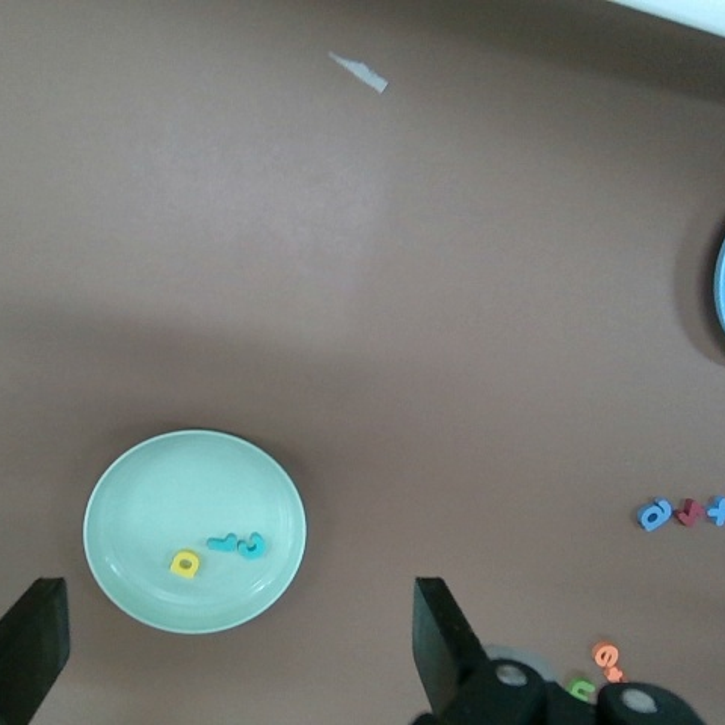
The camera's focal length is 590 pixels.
Input: Tell me how wide the green plate @ (186, 490) is.
1. 0.048 m 2. 0.098 m 3. 0.199 m
Output: 3
Input: What is the distance between the camera and the green plate @ (186, 490)?
1. 0.963 m 2. 1.715 m 3. 3.052 m 4. 0.541 m
Output: 4
